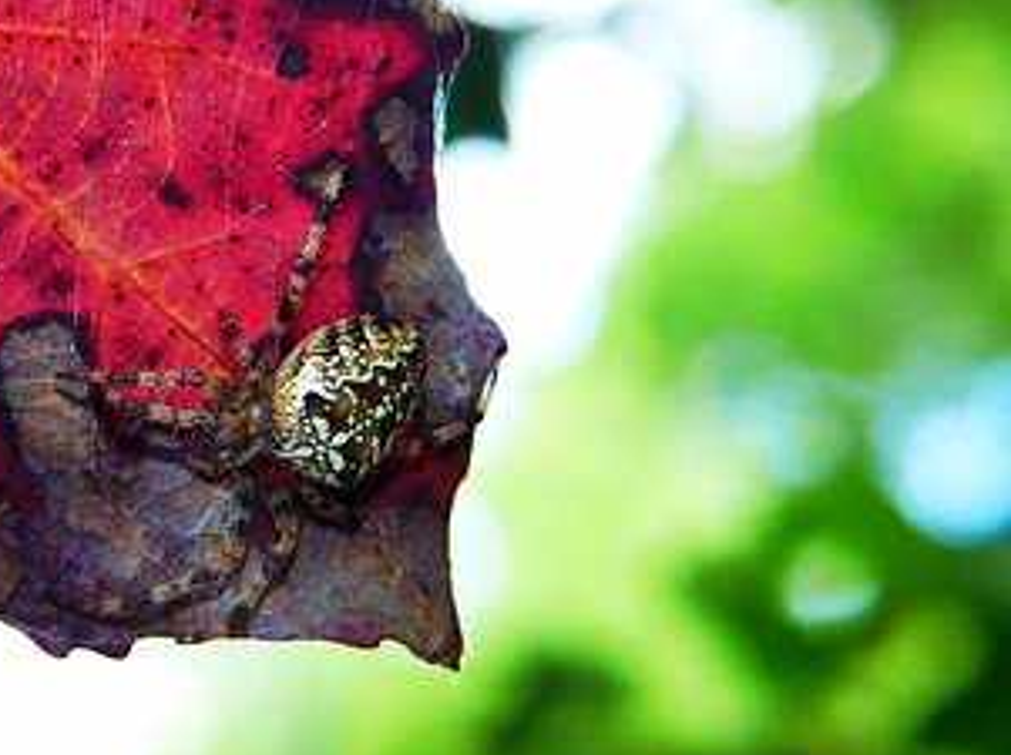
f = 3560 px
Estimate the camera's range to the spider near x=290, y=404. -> 164 millimeters.
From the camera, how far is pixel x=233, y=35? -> 161 millimeters.
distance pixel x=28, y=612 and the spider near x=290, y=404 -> 16 millimeters.
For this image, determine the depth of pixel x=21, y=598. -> 160 millimeters.
